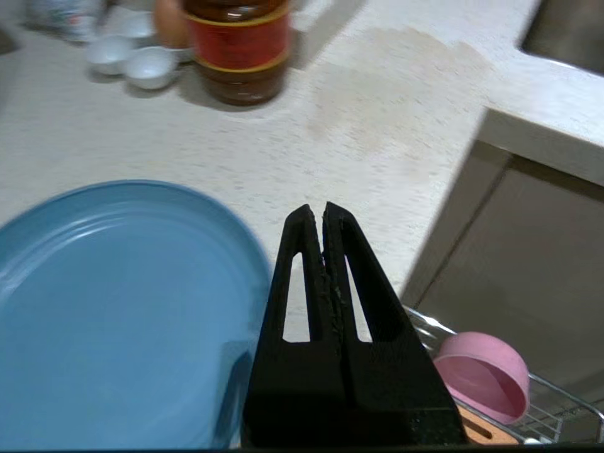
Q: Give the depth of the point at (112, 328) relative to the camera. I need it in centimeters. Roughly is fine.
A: 27
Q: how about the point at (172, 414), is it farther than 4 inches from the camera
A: Yes.
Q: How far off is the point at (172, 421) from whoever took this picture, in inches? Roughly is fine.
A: 9
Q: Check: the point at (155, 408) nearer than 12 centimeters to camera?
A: No.
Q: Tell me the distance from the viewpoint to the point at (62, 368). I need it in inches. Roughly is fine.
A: 10
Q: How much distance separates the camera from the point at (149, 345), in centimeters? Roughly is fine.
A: 26
